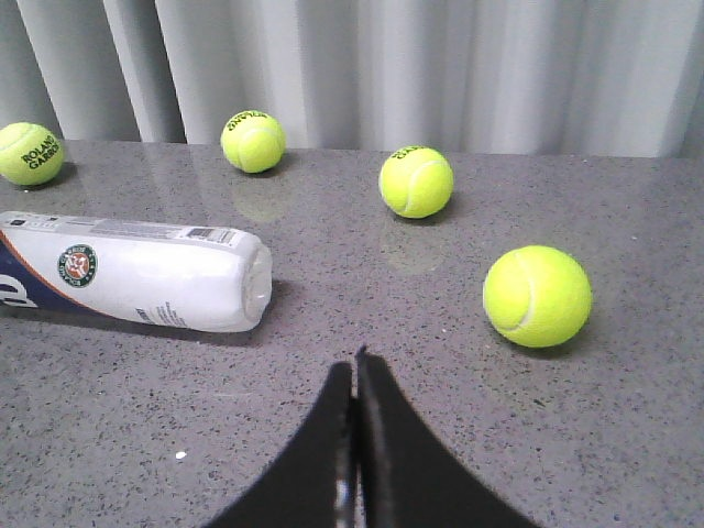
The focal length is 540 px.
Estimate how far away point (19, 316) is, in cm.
42.3
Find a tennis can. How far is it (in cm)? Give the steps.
Pixel: (143, 273)
Opposite edges: (131, 321), (138, 221)
Size in the image = √((138 − 131)² + (321 − 221)²) = 100 px
Actual size ≈ 7.1 cm
Distance = focal length × actual size ÷ size in the image = 540 × 7.1 ÷ 100 = 38.3 cm
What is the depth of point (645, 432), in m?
0.309
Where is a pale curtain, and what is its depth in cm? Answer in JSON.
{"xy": [440, 66], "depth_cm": 61.3}
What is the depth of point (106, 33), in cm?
67.5
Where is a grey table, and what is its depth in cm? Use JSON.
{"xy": [616, 440], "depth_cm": 30.6}
